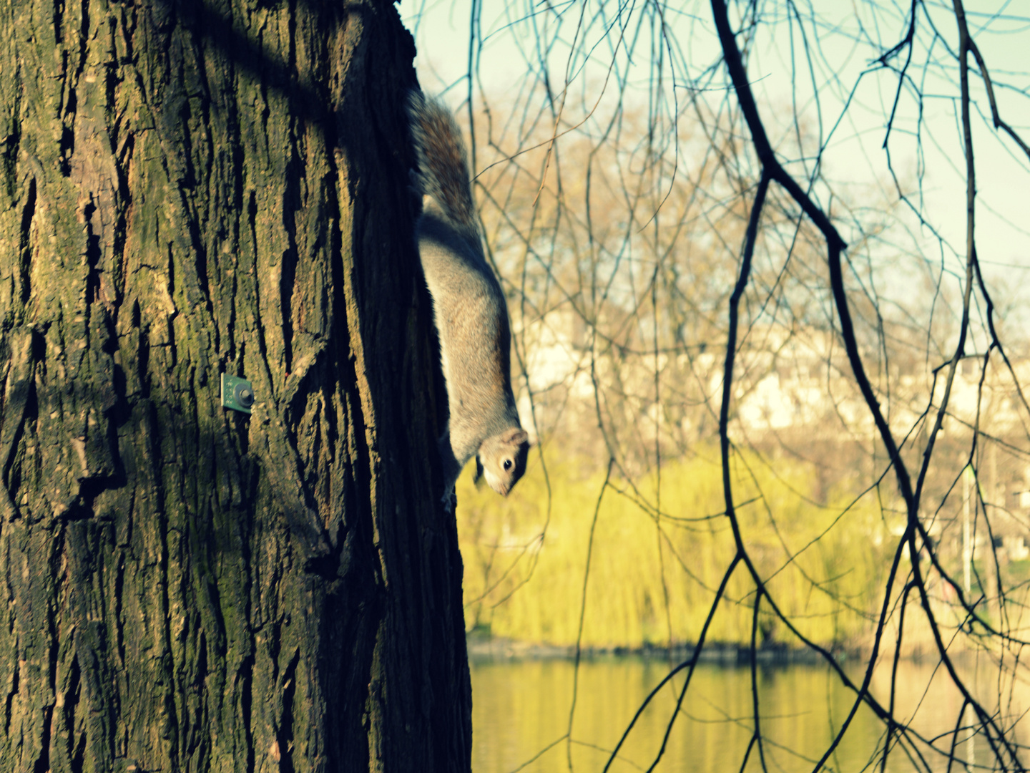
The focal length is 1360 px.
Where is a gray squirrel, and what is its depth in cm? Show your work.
Position in the image: (464, 307)
Opposite edges: (422, 94), (503, 495)
Apparent size = √((503 − 422)² + (495 − 94)²) = 409 px
Actual size ≈ 41.0 cm
Distance = focal length × actual size ÷ apparent size = 1360 × 41.0 ÷ 409 = 136.3 cm
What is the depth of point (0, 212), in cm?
103.2
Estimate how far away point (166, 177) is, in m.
1.045
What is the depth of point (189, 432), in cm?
103.3
